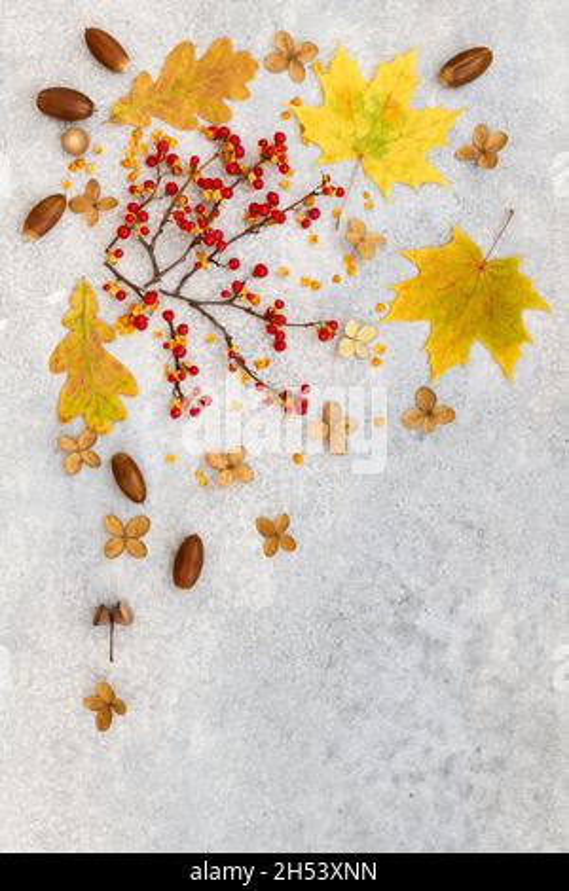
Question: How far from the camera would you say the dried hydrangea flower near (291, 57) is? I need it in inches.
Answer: 31.0

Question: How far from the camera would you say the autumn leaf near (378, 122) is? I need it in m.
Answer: 0.784

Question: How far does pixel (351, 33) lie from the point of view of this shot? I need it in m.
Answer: 0.795

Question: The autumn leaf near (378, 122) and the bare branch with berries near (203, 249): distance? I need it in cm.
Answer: 11.2

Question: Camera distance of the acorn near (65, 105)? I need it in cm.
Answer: 76.6

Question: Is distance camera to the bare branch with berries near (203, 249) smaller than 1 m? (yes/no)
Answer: Yes.

